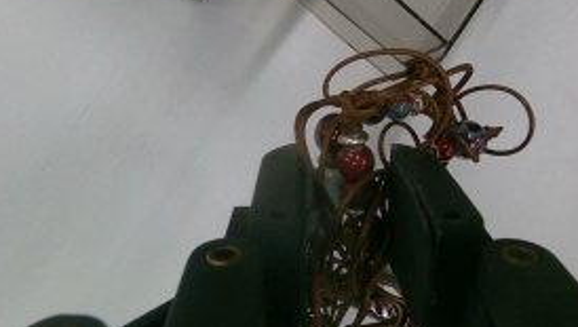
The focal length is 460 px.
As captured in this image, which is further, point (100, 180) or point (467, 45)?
point (467, 45)

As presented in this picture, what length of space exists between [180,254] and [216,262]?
0.138 m

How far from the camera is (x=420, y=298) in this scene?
79mm

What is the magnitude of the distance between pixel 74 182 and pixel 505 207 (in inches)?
7.92

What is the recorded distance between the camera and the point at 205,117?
8.05 inches

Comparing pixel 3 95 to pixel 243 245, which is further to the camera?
pixel 3 95

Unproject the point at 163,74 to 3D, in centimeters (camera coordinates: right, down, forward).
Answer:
(-5.5, -3.9, 20.2)

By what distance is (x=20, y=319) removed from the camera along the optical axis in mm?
190

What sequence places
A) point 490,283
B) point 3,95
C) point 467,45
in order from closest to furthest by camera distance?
point 490,283 < point 3,95 < point 467,45

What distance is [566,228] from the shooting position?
23.1 cm

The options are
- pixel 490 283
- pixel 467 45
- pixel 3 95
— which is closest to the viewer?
pixel 490 283

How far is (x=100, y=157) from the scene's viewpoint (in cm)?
19.7

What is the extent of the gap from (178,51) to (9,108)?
7.3cm

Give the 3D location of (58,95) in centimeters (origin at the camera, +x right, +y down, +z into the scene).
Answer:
(-9.7, -2.9, 19.5)

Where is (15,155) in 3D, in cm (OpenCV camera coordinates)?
(-11.3, -0.4, 19.2)

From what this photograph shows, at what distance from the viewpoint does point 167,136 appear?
202 millimetres

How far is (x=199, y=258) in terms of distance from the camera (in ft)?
0.232

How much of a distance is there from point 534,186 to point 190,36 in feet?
0.604

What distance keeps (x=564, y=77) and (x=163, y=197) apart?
0.210m

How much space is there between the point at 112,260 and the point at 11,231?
1.65 inches

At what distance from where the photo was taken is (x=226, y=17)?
20.7 centimetres

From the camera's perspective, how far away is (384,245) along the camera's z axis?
95 millimetres
